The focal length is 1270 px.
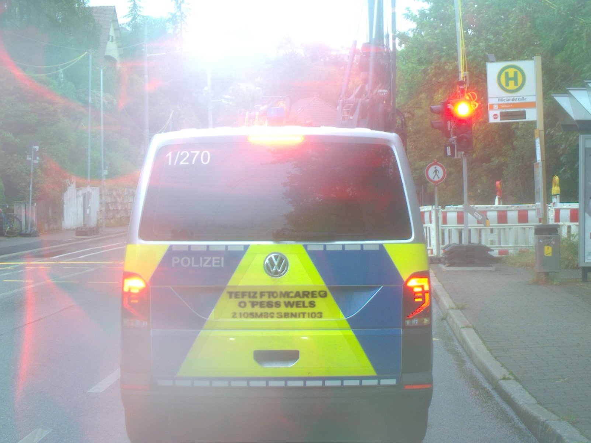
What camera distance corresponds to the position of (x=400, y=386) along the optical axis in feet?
23.0

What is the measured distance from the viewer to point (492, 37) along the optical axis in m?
33.5

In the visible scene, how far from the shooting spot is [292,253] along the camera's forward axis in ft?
22.9

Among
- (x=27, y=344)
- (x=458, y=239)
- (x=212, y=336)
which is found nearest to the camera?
(x=212, y=336)

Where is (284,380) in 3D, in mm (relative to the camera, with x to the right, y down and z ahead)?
(-58, 867, 6934)

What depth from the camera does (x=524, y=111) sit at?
19.1 metres

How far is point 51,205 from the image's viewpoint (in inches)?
1695

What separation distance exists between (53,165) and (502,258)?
23.4 meters

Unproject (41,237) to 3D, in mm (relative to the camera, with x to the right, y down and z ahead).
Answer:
(-7851, 481, 39027)

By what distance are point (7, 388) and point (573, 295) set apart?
30.7ft

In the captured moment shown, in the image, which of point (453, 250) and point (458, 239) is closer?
point (453, 250)

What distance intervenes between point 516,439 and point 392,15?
5104cm

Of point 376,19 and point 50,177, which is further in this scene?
point 376,19

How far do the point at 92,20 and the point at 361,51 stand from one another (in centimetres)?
1429

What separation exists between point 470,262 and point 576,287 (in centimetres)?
390

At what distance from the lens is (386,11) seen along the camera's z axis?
57770mm

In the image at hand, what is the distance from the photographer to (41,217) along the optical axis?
40.4m

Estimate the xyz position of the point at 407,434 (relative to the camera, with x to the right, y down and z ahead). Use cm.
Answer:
(65, 122, 732)

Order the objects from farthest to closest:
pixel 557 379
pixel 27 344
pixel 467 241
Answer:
pixel 467 241
pixel 27 344
pixel 557 379

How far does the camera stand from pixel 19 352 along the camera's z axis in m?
12.4

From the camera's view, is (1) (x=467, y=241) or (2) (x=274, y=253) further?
(1) (x=467, y=241)

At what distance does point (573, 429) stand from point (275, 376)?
2.06 metres

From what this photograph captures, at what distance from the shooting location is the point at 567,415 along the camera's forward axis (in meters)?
8.48
